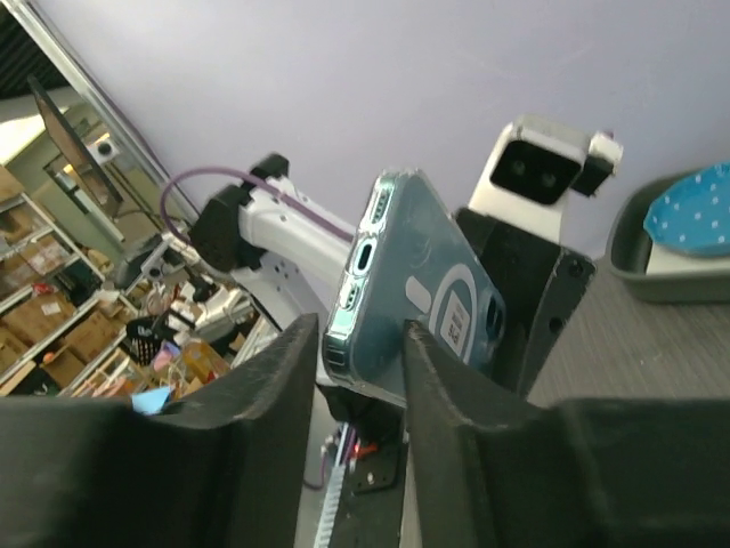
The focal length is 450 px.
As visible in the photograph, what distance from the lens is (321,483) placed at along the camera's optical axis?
0.654 metres

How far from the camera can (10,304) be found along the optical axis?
10.643 feet

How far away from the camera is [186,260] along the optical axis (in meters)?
0.947

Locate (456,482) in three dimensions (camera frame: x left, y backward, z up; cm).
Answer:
(-1.3, -6.5, -3.0)

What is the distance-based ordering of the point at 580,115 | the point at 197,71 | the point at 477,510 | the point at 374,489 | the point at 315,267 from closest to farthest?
the point at 477,510, the point at 315,267, the point at 374,489, the point at 580,115, the point at 197,71

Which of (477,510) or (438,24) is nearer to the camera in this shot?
(477,510)

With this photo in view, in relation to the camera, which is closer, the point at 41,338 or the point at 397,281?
the point at 397,281

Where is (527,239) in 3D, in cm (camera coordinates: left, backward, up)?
(-8.9, -24.7, 1.9)

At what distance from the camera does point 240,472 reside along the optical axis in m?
0.062

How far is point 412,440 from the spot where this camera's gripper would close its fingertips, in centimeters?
4.2

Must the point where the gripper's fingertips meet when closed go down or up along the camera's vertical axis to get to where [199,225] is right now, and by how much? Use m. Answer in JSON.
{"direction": "up", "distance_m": 0.068}

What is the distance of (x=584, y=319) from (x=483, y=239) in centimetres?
47.1

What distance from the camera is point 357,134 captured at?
29.80 inches

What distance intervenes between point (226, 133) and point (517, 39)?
0.501m

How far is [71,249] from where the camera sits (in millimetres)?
3738

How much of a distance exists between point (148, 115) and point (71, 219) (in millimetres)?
3805

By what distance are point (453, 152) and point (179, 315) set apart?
165.4cm

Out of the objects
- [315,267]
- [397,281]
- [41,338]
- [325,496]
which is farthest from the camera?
[41,338]

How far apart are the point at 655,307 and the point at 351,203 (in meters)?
0.506

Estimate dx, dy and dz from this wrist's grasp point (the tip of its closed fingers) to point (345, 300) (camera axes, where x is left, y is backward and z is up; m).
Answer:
(0.004, 0.008, 0.009)

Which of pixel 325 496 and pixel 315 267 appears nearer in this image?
pixel 315 267

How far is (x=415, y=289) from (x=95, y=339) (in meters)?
4.207

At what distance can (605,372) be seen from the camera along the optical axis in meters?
0.543

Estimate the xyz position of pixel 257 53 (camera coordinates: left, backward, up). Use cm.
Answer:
(17.6, -71.4, 35.4)

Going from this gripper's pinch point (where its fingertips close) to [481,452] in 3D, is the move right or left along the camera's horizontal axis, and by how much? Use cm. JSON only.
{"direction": "right", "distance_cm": 1.6}

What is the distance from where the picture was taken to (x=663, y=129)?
2.228ft

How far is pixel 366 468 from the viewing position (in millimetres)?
619
